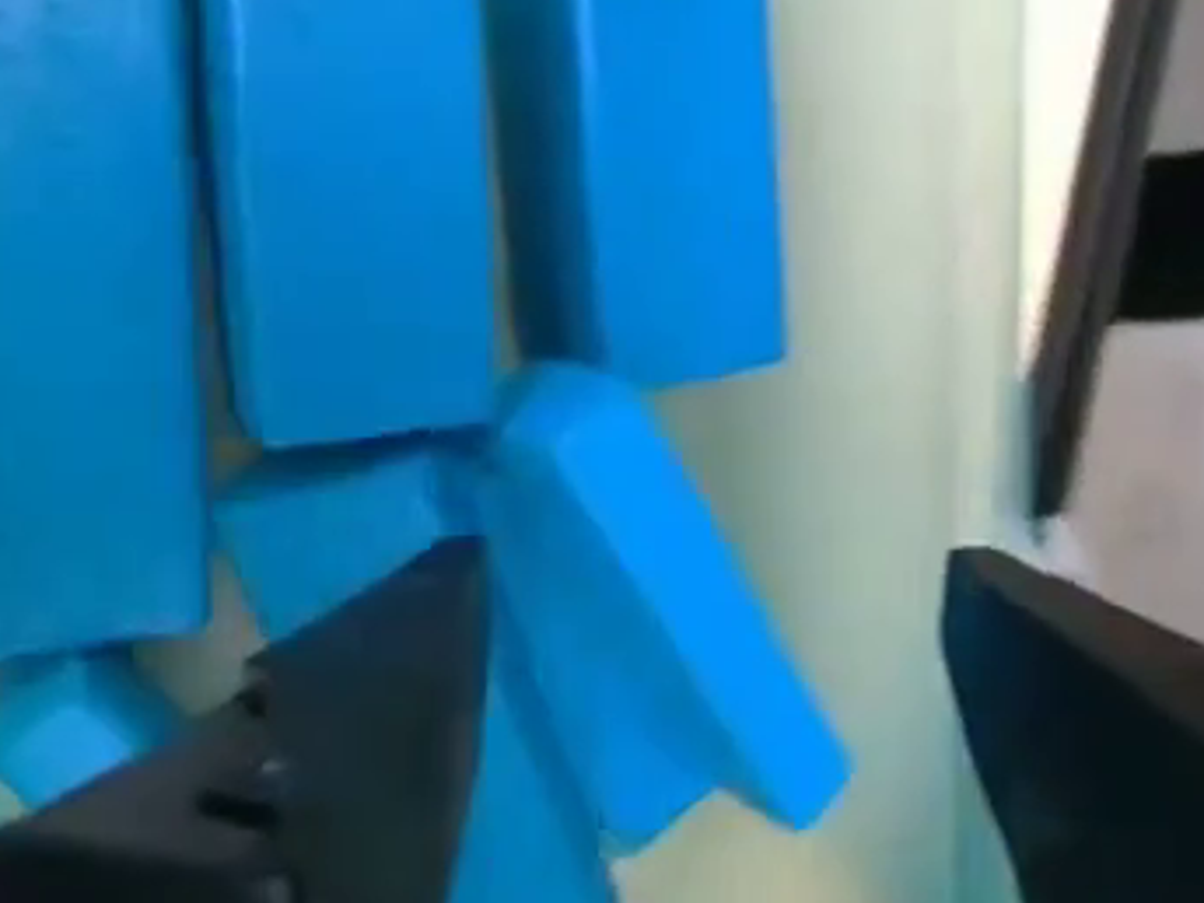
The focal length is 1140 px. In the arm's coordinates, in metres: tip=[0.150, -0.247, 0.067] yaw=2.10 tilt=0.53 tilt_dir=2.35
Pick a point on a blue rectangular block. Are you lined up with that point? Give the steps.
Blue rectangular block: pixel (656, 617)
Going straight down, the gripper lands at: (556, 511)
Error right in the image ≈ 0.011 m
Error up in the image ≈ -0.015 m
Image right, in the arm's axes = (cos(yaw), sin(yaw)) = (cos(2.10), sin(2.10)) = (-0.505, 0.863)
Image up, in the arm's axes = (-sin(yaw), cos(yaw)) = (-0.863, -0.505)
Move = error right × image right + error up × image up = 0.011 × (-0.505, 0.863) + (-0.015) × (-0.863, -0.505) = (0.007, 0.017) m
Goal = tip + move = (0.150, -0.247) + (0.007, 0.017) = (0.157, -0.230) m
Length of the move = √(0.007² + 0.017²) = 0.018 m
Lined up (within 0.02 m)? 0.018 < 0.02, so yes
